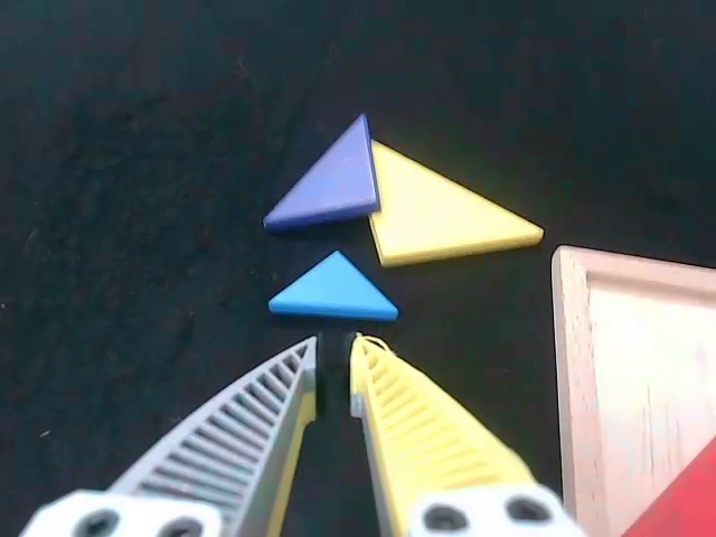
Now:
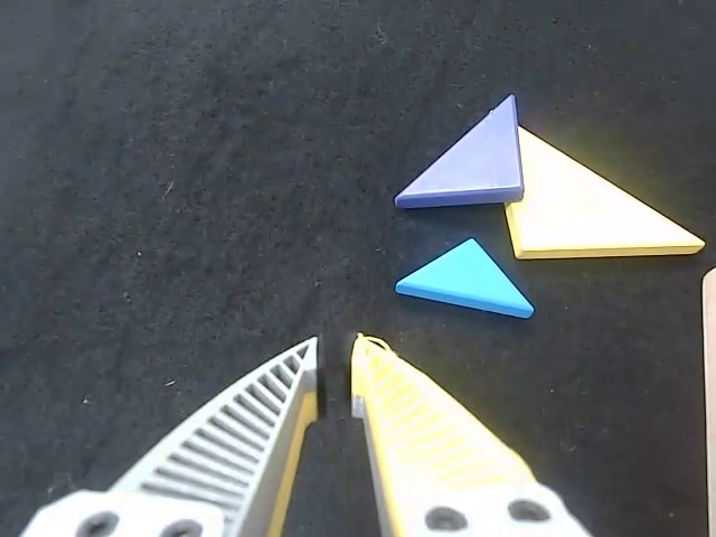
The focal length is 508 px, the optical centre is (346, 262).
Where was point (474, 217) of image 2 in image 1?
[338, 231]
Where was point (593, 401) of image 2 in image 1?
[458, 387]
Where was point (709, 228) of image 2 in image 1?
[547, 218]
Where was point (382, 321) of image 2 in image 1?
[259, 341]
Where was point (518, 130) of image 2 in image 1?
[371, 144]
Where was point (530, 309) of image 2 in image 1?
[396, 312]
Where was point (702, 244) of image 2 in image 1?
[541, 232]
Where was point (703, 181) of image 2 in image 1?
[540, 178]
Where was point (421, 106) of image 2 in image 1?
[284, 133]
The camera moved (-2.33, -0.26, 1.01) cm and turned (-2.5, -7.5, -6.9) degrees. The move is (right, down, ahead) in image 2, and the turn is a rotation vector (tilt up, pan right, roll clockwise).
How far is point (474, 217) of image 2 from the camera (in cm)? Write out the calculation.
Match in image 1: (338, 231)
Lens distortion: small
With the camera's turn undone = (338, 231) rotated by (2.5, 7.5, 6.9) degrees = (410, 212)
Parallax in x = 410 - 474 = -64 px
Pixels from centre = 410 - 346 = 64 px
Depth = (focal length · move right - pixels from centre · move ahead) / parallax = (508 · (-2.33) - 64 · 1.01) / (-64) = (-1183.64 - 64.64) / (-64) = -1248.28 / (-64) = 19.5 cm
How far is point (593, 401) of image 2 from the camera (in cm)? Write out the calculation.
Match in image 1: (458, 387)
Lens distortion: small
With the camera's turn undone = (458, 387) rotated by (2.5, 7.5, 6.9) degrees = (513, 385)
Parallax in x = 513 - 593 = -80 px
Pixels from centre = 513 - 346 = 167 px
Depth = (focal length · move right - pixels from centre · move ahead) / parallax = (508 · (-2.33) - 167 · 1.01) / (-80) = (-1183.64 - 168.67) / (-80) = -1352.31 / (-80) = 16.9 cm
